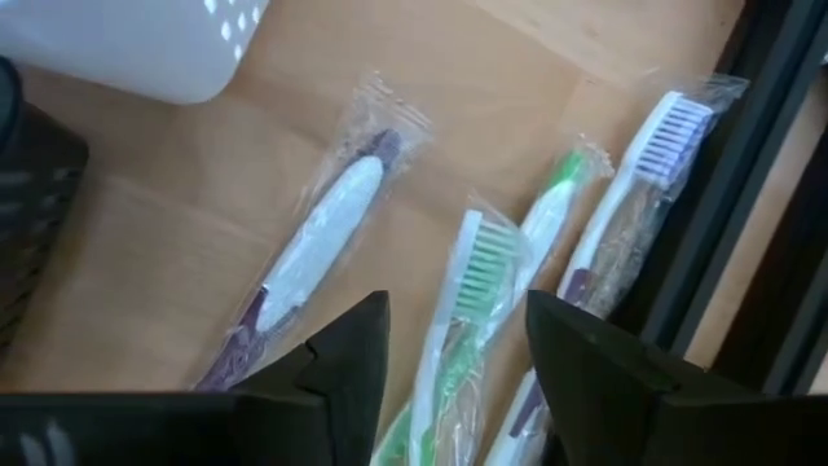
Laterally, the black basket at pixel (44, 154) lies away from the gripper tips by 9 centimetres left.
